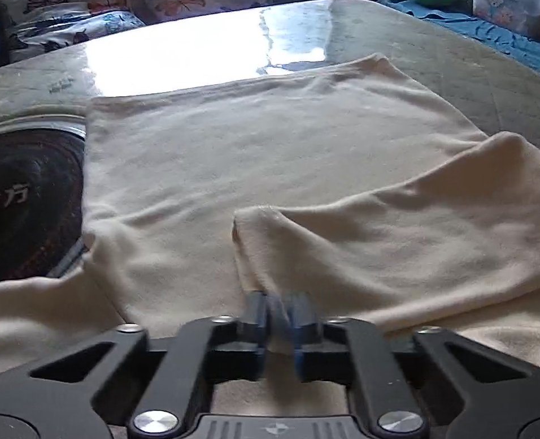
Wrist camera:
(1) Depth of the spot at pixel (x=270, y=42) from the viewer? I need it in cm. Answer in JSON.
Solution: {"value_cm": 45.5}
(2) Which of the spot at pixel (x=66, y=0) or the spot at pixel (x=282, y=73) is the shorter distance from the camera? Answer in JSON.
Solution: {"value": "spot at pixel (x=282, y=73)"}
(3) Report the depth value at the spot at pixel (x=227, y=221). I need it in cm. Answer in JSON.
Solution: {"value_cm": 21.9}
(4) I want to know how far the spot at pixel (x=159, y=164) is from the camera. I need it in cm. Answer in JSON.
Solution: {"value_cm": 26.0}
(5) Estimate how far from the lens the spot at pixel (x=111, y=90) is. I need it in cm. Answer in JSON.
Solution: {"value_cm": 37.0}
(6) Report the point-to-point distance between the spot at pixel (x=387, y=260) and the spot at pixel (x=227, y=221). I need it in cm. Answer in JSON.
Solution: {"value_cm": 8.5}
